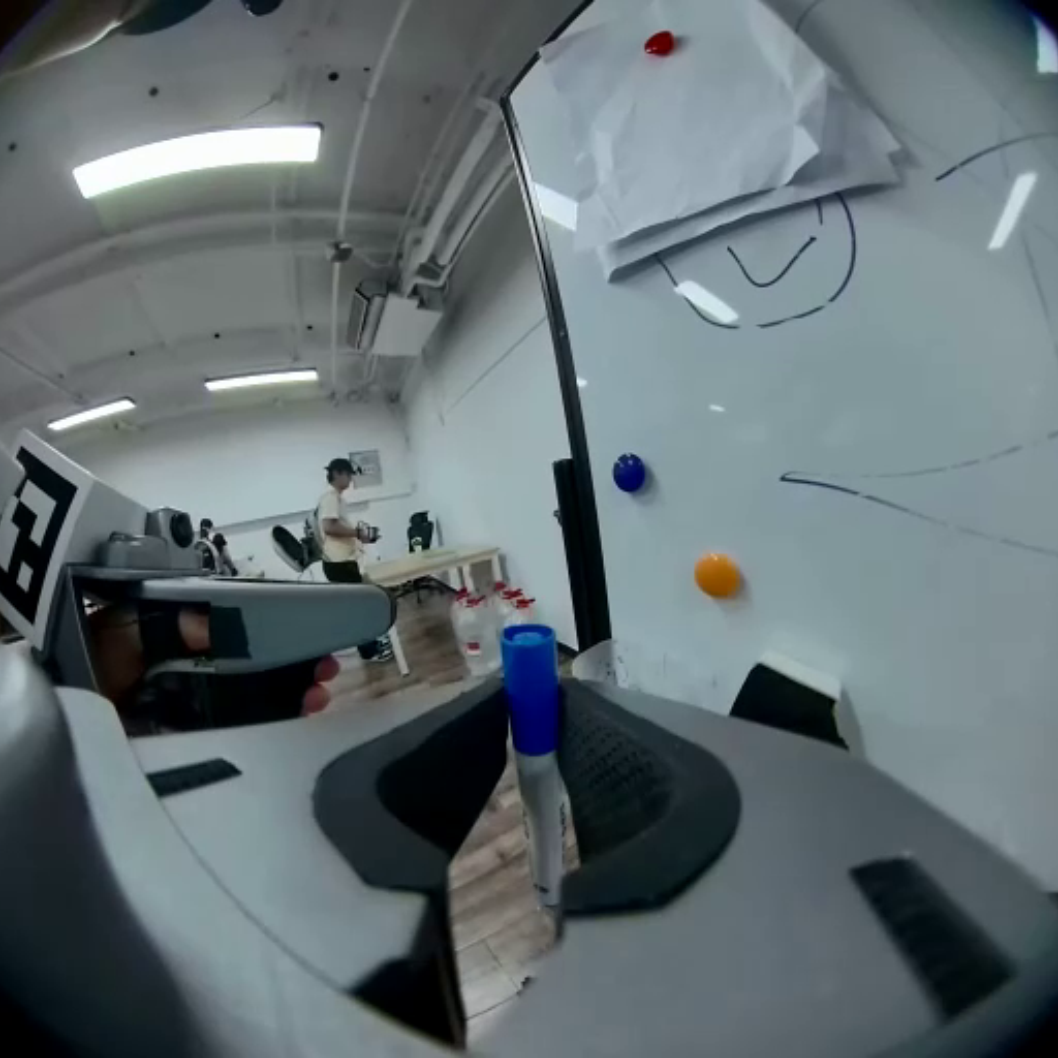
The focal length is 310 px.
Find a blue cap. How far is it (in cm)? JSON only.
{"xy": [532, 680], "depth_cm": 9.5}
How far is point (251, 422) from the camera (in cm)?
332.5
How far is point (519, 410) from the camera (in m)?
2.016
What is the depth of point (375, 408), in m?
4.086
